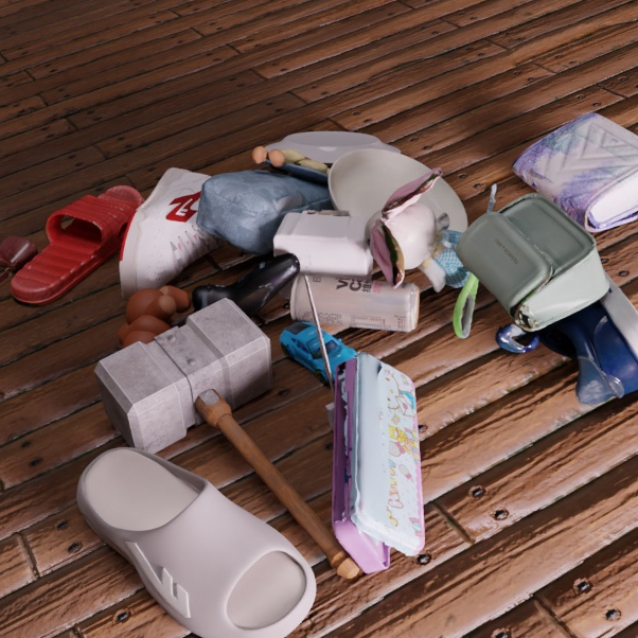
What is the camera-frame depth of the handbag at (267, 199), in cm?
119.7
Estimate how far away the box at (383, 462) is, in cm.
87.4
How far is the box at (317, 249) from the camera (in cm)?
112.7
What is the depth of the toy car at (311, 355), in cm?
103.8
